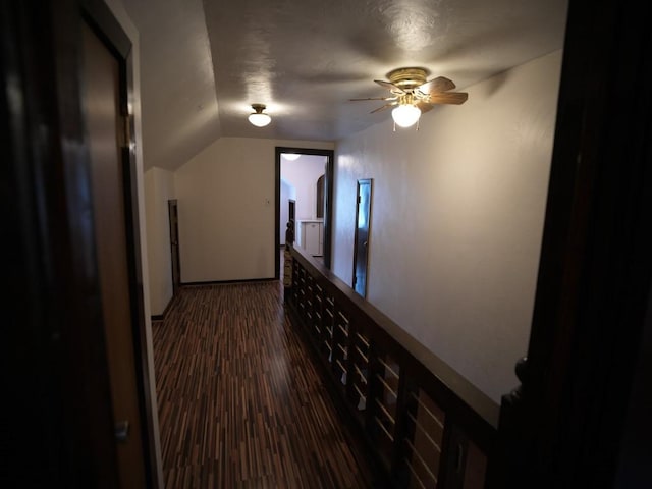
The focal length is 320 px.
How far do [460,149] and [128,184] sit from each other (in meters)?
2.50

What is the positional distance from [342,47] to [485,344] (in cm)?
232

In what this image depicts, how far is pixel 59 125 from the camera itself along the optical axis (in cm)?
36

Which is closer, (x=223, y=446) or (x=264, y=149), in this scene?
(x=223, y=446)

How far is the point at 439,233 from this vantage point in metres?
3.01

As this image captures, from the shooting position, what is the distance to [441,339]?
118 inches

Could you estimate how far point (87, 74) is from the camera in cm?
76

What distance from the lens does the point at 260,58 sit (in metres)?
2.16

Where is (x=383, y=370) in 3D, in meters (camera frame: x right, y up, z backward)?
(0.33, -0.73, -1.85)

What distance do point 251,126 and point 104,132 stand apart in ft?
12.8

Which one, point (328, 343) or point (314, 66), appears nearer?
point (314, 66)

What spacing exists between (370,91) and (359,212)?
87.5 inches

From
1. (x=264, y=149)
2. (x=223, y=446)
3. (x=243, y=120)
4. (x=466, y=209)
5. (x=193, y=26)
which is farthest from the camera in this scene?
(x=264, y=149)

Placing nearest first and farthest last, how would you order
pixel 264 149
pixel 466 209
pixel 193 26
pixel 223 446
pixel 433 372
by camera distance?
pixel 433 372 → pixel 193 26 → pixel 223 446 → pixel 466 209 → pixel 264 149

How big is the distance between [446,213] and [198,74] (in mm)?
2288

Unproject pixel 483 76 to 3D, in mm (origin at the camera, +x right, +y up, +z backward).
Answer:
(1177, 1254, -2402)

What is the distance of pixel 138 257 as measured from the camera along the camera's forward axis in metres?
1.14

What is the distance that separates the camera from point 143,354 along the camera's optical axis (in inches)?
46.5

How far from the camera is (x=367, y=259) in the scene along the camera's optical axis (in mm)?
4621

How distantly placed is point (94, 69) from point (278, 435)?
7.19 ft

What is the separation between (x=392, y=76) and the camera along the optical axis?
2.38 m

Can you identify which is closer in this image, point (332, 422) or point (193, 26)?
point (193, 26)

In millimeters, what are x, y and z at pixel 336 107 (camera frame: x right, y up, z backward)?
(112, 1439, -3373)
